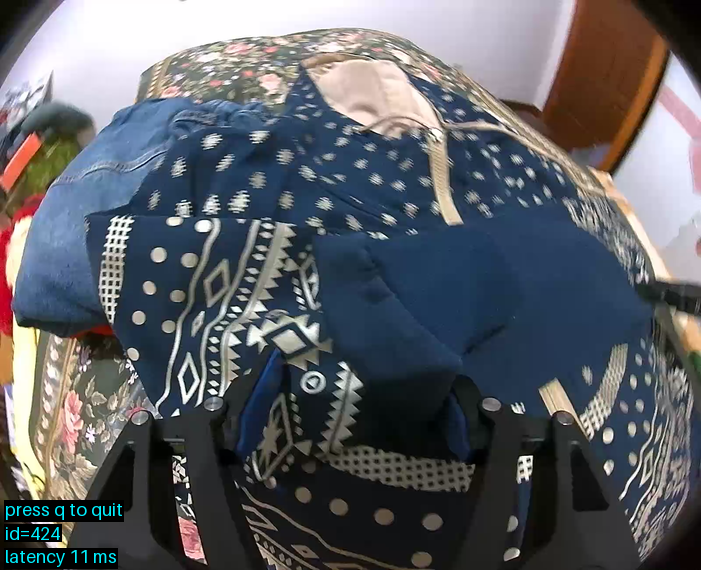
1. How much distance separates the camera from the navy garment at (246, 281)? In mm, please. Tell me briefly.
Somewhere near 133 millimeters.
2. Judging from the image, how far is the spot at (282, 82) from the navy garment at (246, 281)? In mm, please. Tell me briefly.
Just about 455 millimeters.
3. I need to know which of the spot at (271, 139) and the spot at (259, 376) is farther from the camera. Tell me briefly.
I'd go with the spot at (271, 139).
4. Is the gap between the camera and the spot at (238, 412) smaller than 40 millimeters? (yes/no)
No
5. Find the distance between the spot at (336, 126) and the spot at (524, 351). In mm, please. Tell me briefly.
It comes to 237 millimeters.
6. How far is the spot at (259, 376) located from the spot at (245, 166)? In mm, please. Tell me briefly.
Best guess: 113 millimeters.
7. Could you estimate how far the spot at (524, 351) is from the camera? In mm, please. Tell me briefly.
Maybe 115 millimeters.
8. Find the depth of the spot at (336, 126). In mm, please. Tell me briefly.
225 millimeters from the camera.
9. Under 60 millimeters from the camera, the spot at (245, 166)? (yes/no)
No
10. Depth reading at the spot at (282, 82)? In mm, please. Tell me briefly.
It's about 387 millimeters away.
